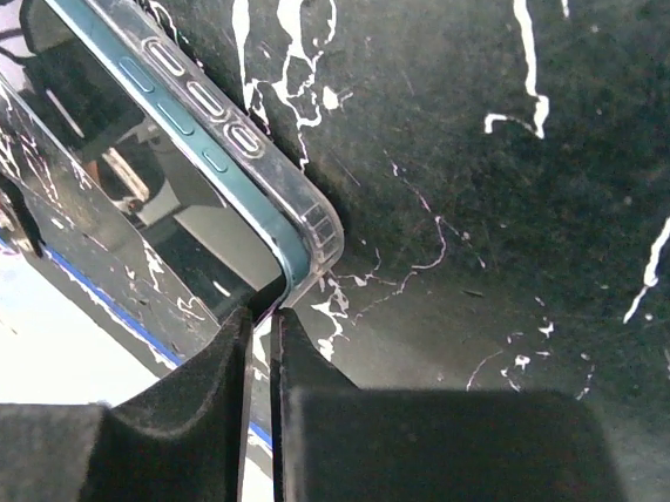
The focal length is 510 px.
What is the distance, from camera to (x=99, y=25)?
4.76 inches

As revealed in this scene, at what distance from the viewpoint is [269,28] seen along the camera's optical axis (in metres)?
0.108

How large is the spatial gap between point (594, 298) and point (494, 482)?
0.255ft

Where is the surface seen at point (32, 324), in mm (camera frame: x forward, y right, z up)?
(629, -397, -96)

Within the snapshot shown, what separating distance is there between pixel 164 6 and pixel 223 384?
9.4 centimetres

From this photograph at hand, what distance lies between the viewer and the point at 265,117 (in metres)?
0.125

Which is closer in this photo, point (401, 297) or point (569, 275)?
point (569, 275)

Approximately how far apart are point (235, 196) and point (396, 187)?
3.7 cm

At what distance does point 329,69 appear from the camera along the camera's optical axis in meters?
0.105

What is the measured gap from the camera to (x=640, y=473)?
118 mm

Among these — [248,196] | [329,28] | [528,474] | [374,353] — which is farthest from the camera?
[374,353]

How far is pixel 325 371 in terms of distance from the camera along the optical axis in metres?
0.095

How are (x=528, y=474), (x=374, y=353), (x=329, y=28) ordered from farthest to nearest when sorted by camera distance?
(x=374, y=353), (x=329, y=28), (x=528, y=474)

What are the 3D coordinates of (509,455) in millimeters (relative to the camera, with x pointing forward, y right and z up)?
(33, 11, -13)

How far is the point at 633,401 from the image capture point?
108 mm

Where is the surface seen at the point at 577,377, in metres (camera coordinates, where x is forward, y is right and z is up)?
(0.113, 0.051, -0.027)

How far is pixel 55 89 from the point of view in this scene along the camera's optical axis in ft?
0.602

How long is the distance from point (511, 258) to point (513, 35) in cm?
4.3

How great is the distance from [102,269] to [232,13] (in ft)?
0.712

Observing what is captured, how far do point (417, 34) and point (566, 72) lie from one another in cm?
2.5

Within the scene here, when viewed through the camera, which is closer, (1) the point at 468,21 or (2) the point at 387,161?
(1) the point at 468,21

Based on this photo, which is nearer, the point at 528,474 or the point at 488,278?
the point at 528,474

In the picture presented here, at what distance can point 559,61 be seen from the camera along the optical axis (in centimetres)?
7.9
